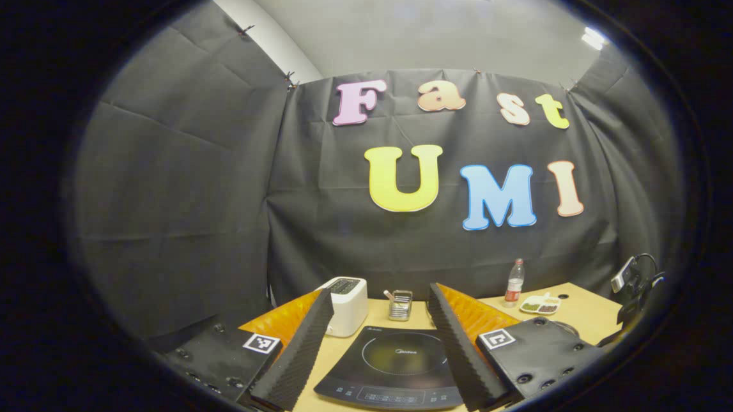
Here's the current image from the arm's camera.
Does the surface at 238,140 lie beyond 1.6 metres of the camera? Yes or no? no
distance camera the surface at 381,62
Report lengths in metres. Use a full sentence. The surface at 381,62 lies at roughly 2.202 metres from the camera.
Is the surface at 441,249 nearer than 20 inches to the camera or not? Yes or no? no
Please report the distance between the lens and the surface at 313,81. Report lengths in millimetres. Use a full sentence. The distance between the lens and the surface at 313,81 is 1097 millimetres.
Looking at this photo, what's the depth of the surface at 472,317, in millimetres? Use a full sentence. Looking through the camera, the surface at 472,317 is about 90 millimetres away.
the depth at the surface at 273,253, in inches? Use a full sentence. The surface at 273,253 sits 37.4 inches from the camera.
